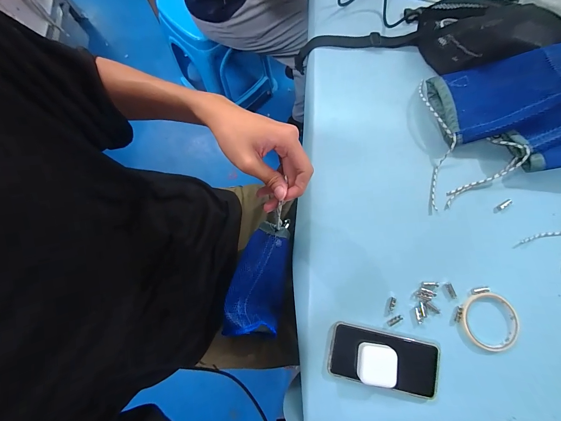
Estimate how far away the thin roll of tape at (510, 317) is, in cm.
42.1
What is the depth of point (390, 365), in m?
0.403
